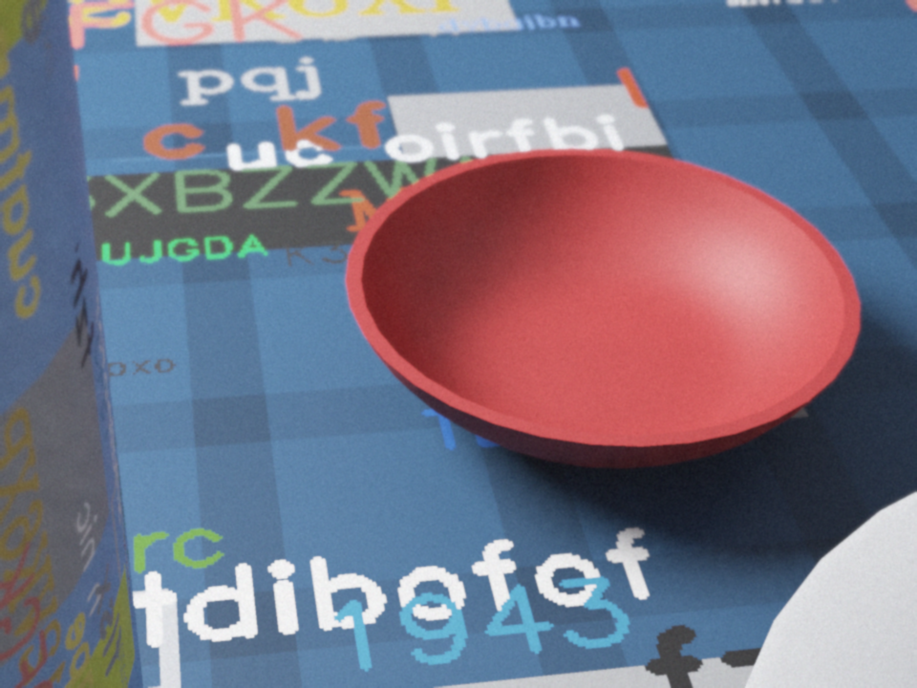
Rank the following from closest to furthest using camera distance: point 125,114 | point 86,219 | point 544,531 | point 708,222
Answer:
point 86,219 < point 544,531 < point 708,222 < point 125,114

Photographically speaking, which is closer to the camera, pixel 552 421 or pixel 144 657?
pixel 144 657

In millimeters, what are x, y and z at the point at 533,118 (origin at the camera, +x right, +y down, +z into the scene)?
(19, -58, 435)

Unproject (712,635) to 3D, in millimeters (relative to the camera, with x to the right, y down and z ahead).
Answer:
(44, 51, 293)

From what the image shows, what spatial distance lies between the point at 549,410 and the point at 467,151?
0.107 metres

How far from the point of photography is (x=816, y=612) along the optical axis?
0.275 meters

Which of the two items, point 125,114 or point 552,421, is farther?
point 125,114

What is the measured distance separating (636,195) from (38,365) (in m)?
0.235

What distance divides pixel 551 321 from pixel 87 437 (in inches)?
7.72

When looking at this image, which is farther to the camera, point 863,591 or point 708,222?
point 708,222

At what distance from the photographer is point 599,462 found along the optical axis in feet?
0.997

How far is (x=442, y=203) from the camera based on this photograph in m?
0.364

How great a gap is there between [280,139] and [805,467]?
0.163 meters

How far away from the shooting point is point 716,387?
34.2cm

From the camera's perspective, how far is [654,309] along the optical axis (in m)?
0.363

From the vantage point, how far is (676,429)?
33.1cm

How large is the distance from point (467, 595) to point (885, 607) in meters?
0.072

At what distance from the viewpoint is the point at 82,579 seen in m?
0.176

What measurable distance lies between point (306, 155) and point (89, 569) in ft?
0.814

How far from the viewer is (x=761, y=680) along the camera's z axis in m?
0.263

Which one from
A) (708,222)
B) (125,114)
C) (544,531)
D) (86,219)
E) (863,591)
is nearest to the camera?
(86,219)

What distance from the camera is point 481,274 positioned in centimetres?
36.6

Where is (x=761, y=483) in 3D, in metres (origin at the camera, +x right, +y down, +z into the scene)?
(0.059, 0.027, 0.325)
